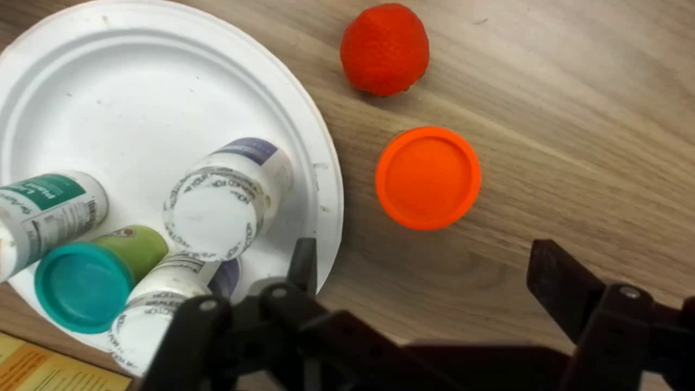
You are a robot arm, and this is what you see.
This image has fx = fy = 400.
Jaw opening for the orange lid seen at x=428, y=167?
I'd put it at 0.051 metres.
The green label seen at x=49, y=189 — depth?
Its depth is about 0.217 metres.
